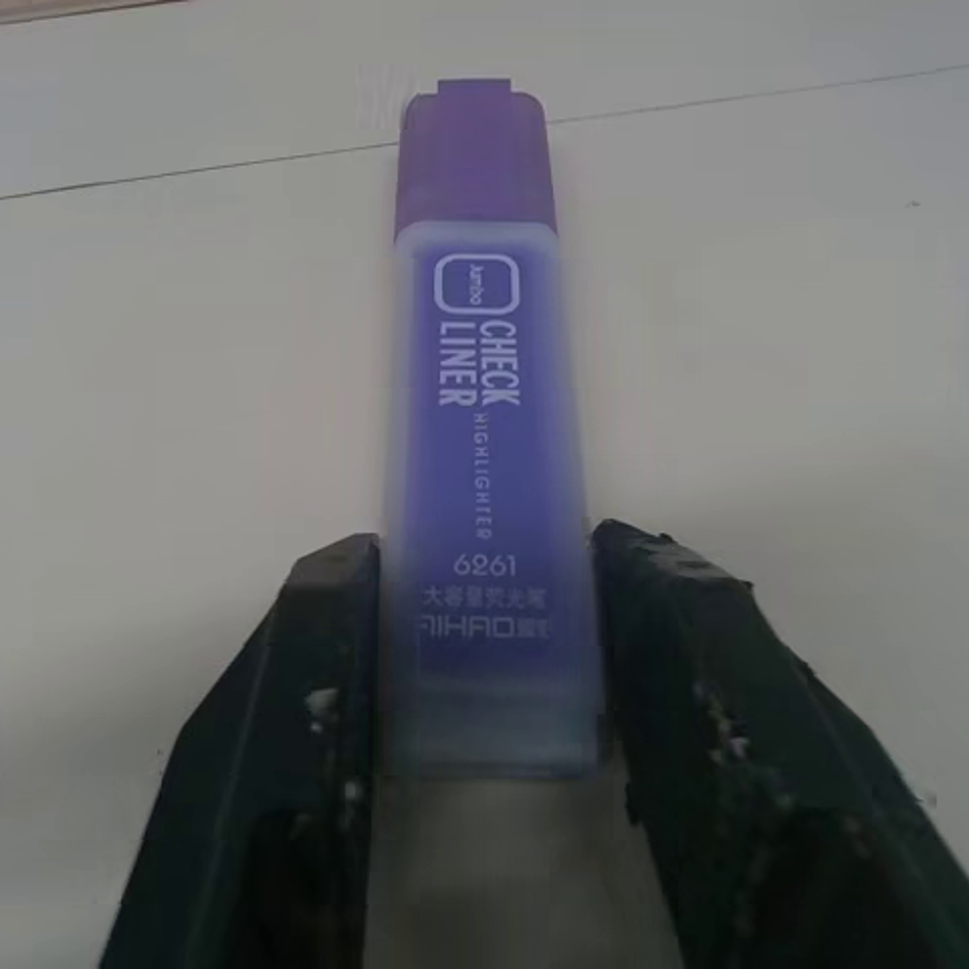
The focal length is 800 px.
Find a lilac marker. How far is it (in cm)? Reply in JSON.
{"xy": [493, 657], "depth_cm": 9.2}
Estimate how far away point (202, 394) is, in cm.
13.0
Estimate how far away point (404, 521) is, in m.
0.105
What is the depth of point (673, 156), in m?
0.161
